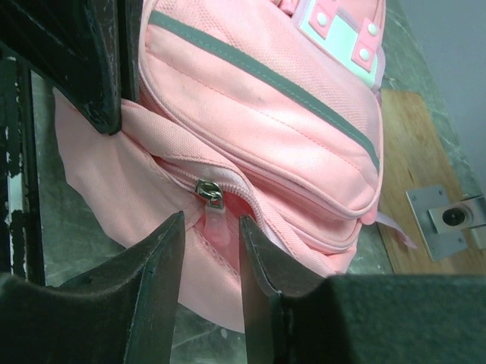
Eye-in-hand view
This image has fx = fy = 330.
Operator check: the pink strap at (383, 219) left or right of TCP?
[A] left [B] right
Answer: [B]
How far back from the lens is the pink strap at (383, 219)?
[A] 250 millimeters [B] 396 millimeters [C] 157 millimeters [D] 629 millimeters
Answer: [B]
